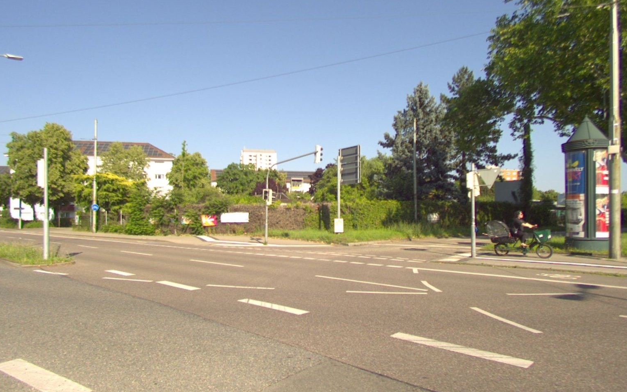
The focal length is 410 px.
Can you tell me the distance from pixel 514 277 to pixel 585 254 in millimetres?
8124

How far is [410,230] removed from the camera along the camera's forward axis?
96.0 ft

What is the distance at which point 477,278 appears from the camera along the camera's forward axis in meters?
9.95

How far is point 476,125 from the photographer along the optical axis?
93.0 feet

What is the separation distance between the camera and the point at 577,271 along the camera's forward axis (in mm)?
11345

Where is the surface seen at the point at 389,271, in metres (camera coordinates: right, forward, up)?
(2.10, 11.42, -2.04)

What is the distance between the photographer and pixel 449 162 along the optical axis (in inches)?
1692

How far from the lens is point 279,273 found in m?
10.8

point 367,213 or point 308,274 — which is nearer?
point 308,274

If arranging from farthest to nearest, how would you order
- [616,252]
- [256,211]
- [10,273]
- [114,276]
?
[256,211] → [616,252] → [10,273] → [114,276]

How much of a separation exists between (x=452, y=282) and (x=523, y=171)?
42.7 metres

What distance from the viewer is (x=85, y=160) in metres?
70.8

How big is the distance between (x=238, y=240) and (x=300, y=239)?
457 centimetres

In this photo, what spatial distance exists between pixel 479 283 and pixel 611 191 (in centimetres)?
940

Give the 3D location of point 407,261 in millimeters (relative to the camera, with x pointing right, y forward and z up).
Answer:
(3312, 14713, -2259)

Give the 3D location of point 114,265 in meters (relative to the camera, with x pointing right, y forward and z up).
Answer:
(-6.48, 12.90, -2.20)

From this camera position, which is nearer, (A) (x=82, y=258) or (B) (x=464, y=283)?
(B) (x=464, y=283)

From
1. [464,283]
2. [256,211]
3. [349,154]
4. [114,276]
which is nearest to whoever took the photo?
[464,283]

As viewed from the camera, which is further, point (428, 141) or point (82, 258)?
point (428, 141)

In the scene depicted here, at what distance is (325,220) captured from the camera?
101 ft

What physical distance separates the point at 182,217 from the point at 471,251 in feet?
70.9

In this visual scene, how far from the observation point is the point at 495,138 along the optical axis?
1131 inches

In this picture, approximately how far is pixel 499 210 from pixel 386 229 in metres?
18.8
